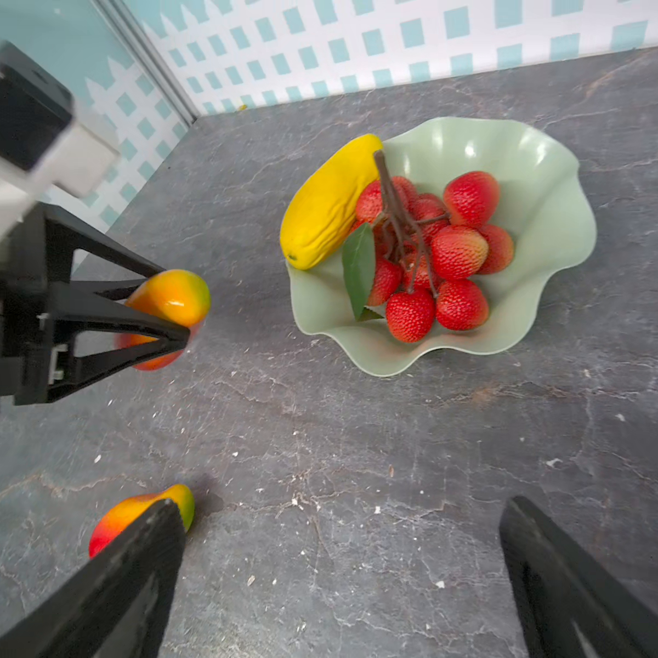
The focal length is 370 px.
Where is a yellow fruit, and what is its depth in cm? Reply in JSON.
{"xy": [332, 210], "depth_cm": 29.3}
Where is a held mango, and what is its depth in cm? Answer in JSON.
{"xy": [165, 302], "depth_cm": 23.5}
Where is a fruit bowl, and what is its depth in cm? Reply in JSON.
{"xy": [548, 217], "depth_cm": 26.4}
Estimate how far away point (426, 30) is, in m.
0.486
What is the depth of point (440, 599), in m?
0.215
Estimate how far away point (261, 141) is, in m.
0.601
